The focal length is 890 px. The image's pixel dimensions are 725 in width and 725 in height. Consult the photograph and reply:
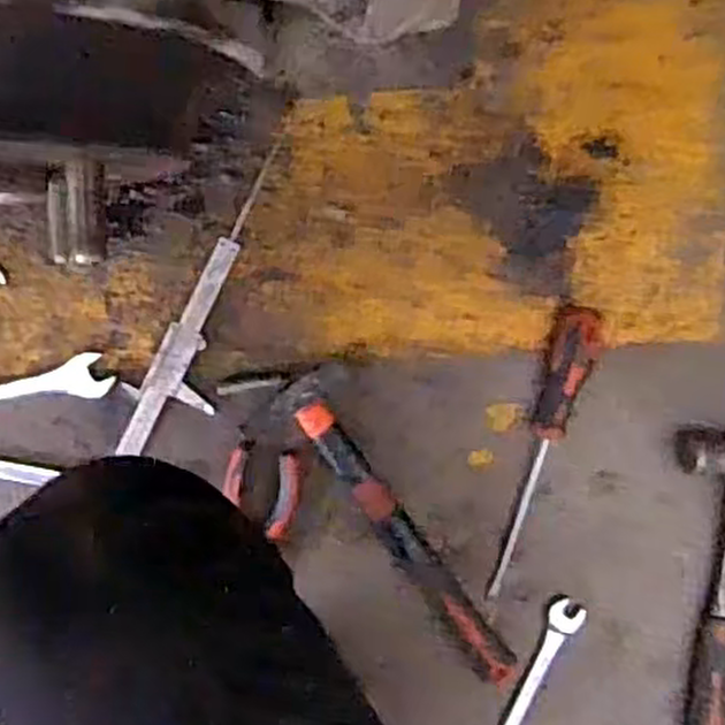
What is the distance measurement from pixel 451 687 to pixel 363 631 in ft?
0.277

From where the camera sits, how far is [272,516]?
0.675m

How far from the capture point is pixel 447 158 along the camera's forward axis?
0.675m

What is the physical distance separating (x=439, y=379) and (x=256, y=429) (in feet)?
0.480

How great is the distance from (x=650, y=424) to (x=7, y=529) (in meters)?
0.532

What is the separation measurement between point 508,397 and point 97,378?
1.037ft

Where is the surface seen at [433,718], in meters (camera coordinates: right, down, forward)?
(0.055, 0.278, 0.699)

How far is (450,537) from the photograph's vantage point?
2.319 feet

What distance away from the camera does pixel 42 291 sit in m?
0.648

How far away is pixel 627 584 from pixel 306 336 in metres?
0.323

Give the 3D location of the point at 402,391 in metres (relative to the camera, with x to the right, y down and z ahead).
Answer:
(0.030, 0.023, 0.691)

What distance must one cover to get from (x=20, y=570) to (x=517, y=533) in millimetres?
461

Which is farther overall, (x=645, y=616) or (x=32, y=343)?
(x=645, y=616)

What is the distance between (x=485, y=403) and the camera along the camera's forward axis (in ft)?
2.309

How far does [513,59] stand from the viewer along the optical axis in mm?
669

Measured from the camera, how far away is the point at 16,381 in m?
0.654

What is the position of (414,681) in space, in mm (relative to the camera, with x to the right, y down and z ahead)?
(40, 250, 699)

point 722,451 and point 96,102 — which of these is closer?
point 96,102

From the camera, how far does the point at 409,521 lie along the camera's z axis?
702 mm

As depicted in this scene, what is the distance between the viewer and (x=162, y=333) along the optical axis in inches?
26.15
